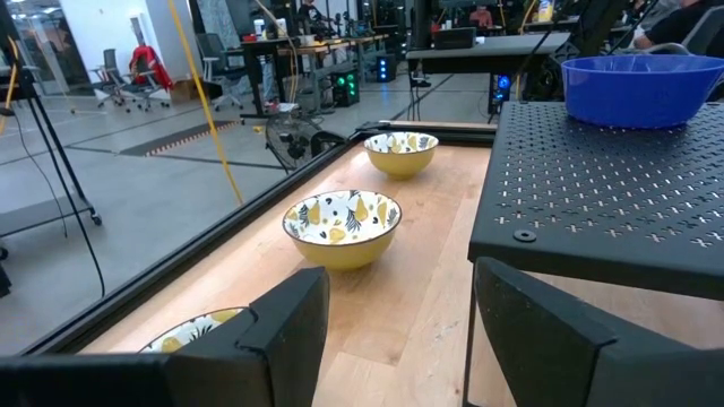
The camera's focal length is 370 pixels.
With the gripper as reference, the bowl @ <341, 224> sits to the left.
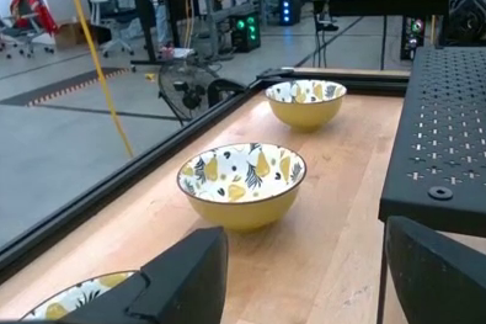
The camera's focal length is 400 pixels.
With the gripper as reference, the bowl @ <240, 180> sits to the left.
